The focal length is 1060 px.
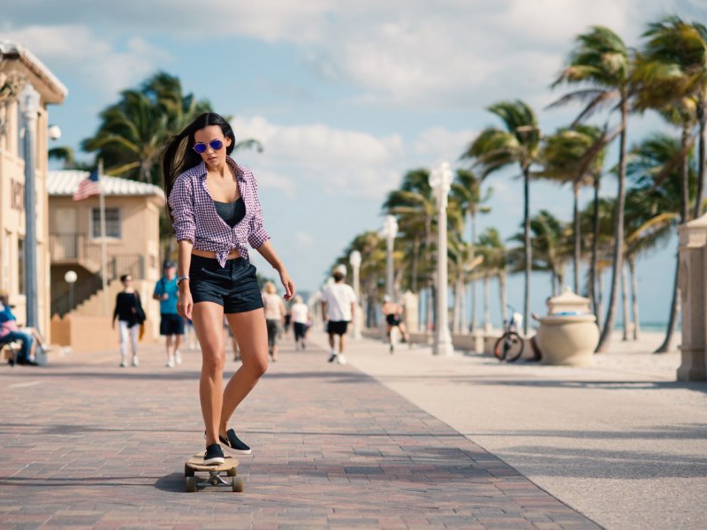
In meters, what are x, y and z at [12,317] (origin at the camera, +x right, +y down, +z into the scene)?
(-6.55, 1.01, 20.48)

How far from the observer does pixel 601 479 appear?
6.17 meters

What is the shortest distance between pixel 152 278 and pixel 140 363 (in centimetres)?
2750

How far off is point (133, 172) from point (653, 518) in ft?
185

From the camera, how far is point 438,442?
26.1ft

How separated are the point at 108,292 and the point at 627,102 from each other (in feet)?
75.6

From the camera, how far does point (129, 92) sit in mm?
57646

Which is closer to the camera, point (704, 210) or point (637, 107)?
point (637, 107)

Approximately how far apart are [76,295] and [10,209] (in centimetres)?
1649

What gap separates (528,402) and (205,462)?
6627 millimetres

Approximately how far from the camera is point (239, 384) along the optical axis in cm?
612

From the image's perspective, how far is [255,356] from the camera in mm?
5972

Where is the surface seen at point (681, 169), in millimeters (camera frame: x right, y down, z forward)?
(10233, -2989, 32945)

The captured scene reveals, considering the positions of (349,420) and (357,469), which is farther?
(349,420)

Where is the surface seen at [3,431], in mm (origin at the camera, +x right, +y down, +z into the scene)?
(-2811, 1340, 8565)

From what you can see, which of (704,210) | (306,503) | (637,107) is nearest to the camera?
(306,503)

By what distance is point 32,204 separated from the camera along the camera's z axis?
2104cm

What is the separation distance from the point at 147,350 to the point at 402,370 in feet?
49.4

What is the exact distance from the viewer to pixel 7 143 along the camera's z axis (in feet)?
94.8

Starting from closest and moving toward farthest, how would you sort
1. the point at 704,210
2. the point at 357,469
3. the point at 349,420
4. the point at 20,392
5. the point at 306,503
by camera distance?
the point at 306,503 → the point at 357,469 → the point at 349,420 → the point at 20,392 → the point at 704,210

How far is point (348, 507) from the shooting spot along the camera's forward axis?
532 cm

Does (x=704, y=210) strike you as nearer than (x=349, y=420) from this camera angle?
No

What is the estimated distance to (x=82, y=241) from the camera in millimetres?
45952
